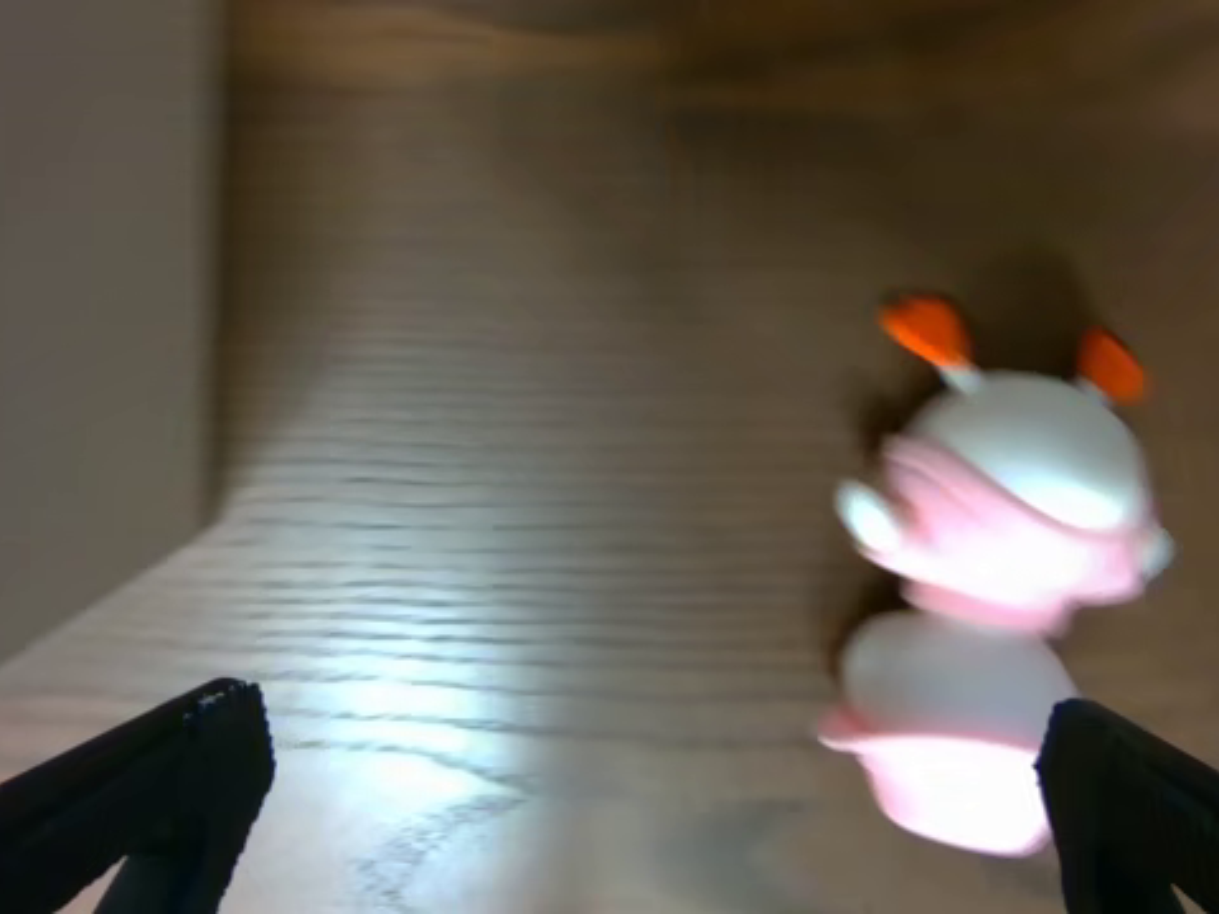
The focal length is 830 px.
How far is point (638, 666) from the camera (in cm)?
21.8
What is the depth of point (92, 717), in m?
0.216
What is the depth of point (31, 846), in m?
0.063
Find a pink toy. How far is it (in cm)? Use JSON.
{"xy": [1006, 519], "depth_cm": 16.5}
